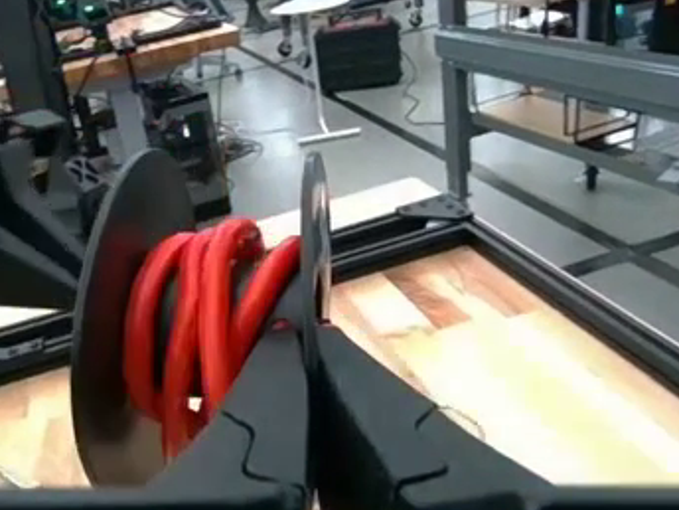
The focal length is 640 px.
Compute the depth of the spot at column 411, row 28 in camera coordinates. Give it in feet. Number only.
16.6
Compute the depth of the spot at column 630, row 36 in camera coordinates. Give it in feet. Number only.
9.8
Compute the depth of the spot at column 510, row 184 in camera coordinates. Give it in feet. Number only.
8.8
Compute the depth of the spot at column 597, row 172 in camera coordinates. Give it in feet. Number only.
8.7
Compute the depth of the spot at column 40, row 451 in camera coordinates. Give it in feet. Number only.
1.5
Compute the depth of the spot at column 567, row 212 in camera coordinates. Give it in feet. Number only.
8.0
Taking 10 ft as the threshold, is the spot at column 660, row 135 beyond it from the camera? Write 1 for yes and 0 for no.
0
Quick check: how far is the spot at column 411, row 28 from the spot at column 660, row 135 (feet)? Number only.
12.1
